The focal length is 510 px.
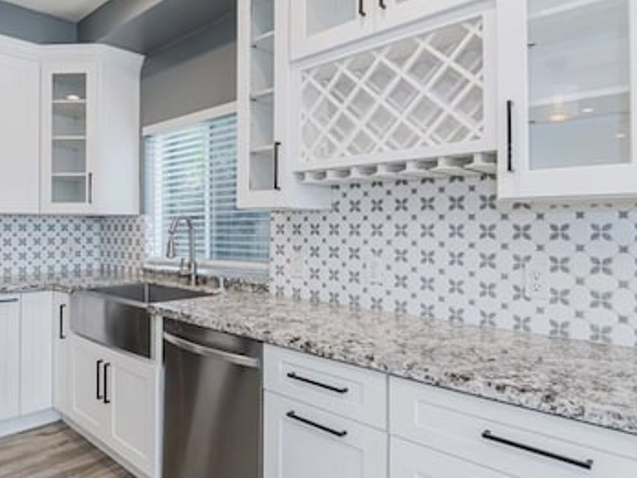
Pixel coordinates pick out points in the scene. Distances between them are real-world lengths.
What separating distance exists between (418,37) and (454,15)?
0.14 m

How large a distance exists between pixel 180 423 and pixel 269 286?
0.86 m

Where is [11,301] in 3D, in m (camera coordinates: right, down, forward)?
(-1.89, 0.39, 2.82)

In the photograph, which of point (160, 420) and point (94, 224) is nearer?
point (160, 420)

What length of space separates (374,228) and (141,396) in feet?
4.51

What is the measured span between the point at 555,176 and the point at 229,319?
1203 mm

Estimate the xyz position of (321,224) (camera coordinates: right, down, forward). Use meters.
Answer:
(-0.01, -0.07, 2.53)

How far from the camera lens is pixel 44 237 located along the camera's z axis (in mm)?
3551

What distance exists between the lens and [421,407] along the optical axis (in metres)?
1.52

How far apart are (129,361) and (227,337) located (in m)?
0.80

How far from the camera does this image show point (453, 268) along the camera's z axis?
2127 mm

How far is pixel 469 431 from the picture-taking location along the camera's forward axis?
1.44 metres

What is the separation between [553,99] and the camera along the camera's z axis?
1.67 metres

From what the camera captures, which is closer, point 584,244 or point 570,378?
point 570,378

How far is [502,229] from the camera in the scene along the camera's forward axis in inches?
79.6

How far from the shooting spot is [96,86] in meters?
3.30

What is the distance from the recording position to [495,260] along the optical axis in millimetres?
2037

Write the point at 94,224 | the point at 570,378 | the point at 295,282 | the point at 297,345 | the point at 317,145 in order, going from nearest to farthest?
the point at 570,378, the point at 297,345, the point at 317,145, the point at 295,282, the point at 94,224

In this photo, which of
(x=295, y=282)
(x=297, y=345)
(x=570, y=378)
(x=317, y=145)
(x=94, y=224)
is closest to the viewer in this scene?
(x=570, y=378)

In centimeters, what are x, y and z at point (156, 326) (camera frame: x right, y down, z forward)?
(-76, 41, 228)

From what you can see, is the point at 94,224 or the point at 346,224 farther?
the point at 94,224

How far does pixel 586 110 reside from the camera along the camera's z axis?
1.67m

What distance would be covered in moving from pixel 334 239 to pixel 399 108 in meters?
0.74
